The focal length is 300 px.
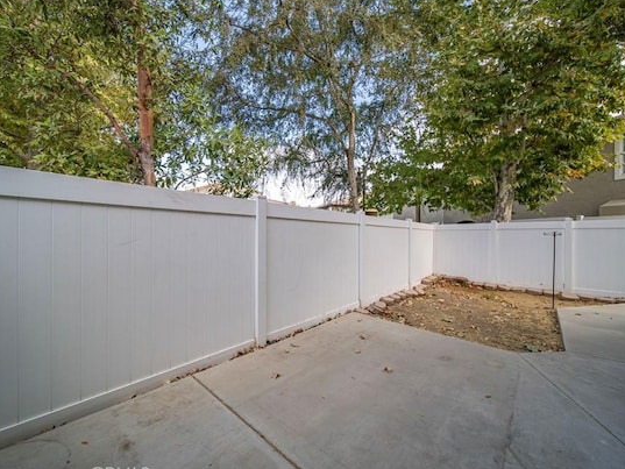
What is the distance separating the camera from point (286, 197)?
28.2ft

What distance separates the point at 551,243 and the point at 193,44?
778 cm

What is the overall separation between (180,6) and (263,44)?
2989 mm

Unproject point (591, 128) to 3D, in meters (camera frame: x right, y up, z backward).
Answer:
(6.20, 2.35, -6.53)

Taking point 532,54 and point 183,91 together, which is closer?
point 183,91

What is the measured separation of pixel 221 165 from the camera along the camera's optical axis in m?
3.65

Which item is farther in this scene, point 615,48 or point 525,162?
point 525,162

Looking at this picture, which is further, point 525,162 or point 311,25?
point 525,162

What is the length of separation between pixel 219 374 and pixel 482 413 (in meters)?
2.18

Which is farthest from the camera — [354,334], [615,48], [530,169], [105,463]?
[530,169]

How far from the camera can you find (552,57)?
6503 mm

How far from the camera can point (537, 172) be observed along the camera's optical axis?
767 cm

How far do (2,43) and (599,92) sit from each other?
10150mm

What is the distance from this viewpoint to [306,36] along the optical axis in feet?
21.4

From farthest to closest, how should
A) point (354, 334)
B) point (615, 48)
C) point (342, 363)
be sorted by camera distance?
1. point (615, 48)
2. point (354, 334)
3. point (342, 363)

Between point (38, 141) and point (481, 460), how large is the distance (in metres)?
4.85

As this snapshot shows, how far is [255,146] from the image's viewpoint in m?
3.78

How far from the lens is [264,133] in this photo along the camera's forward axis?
7525 millimetres

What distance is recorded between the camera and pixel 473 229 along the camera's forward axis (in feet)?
24.7

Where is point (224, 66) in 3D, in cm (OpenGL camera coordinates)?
(-168, 319, -565)

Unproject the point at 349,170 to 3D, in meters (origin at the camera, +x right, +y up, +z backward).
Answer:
(1.04, 1.79, -8.26)

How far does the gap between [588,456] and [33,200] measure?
3.69m

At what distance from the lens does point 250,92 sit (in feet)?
22.6
